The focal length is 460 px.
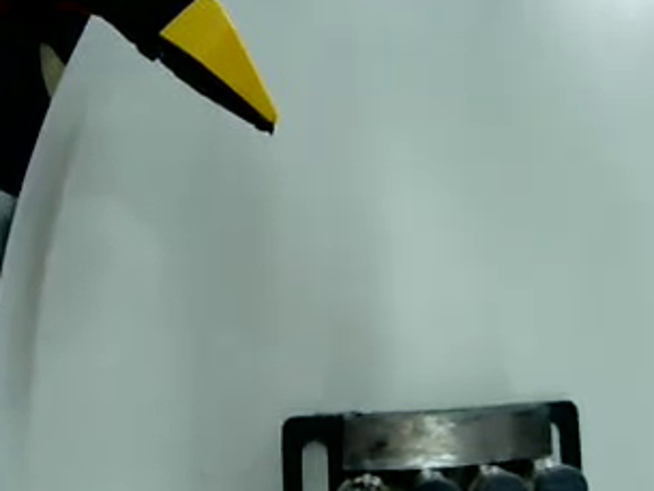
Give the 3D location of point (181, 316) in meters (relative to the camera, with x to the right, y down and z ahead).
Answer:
(-0.075, 0.035, 0.222)

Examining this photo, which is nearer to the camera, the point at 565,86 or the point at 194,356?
the point at 194,356

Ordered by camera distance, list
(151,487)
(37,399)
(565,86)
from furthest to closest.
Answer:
(565,86) > (37,399) > (151,487)

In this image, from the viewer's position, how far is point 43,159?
279 millimetres

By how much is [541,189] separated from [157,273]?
0.21m

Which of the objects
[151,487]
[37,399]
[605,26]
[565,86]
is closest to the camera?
[151,487]

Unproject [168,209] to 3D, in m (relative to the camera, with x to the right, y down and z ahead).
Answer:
(-0.090, -0.022, 0.248)

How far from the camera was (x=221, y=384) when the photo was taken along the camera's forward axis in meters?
0.21

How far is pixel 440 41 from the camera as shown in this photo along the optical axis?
0.931 feet

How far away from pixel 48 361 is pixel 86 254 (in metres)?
0.07

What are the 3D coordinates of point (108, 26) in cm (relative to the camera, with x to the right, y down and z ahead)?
(-19.0, -19.6, 33.3)

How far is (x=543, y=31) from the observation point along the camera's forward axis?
286 mm

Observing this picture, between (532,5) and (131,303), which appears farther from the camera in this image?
(532,5)

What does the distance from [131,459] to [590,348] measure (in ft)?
0.78

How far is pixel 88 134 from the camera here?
282 millimetres

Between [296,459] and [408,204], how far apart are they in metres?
0.14

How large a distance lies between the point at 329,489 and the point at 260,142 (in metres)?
0.19

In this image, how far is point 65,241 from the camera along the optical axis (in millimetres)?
249

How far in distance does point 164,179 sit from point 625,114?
0.980 feet

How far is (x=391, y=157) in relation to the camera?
248 millimetres

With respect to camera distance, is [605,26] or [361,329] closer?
[361,329]

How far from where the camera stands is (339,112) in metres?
0.26

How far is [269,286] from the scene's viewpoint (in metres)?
0.22
